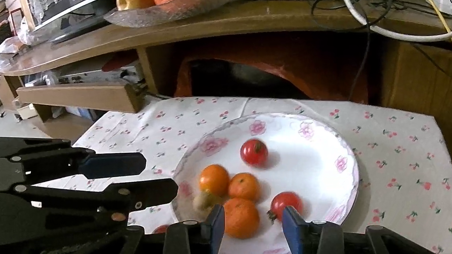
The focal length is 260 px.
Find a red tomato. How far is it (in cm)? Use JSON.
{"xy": [253, 150], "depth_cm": 27.3}
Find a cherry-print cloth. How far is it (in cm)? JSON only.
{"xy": [408, 193], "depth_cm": 23.1}
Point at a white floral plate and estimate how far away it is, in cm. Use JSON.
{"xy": [311, 161], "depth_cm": 27.4}
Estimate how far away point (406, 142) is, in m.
0.28
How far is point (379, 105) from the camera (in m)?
0.43
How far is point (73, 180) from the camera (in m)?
0.32
